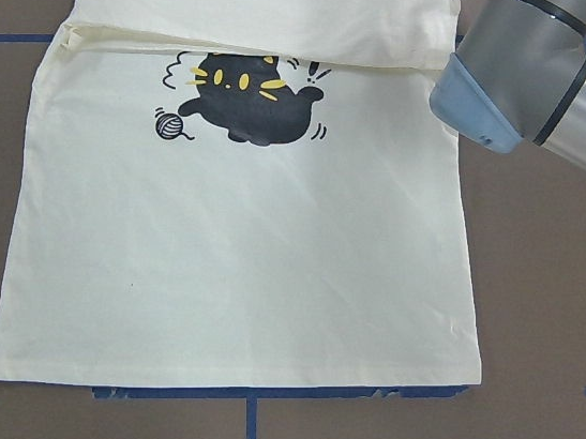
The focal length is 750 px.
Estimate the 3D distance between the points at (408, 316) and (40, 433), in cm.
38.8
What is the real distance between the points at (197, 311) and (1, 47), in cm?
39.3
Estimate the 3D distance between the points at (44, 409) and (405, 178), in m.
0.447
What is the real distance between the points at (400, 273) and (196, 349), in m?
0.227
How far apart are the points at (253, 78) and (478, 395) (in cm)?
41.9
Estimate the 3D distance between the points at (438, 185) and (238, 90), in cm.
25.2
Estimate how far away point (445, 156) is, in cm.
84.5
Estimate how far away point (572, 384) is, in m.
0.764
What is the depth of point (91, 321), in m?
0.779
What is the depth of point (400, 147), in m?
0.850
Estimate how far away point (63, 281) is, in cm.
79.3
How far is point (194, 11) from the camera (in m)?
0.902
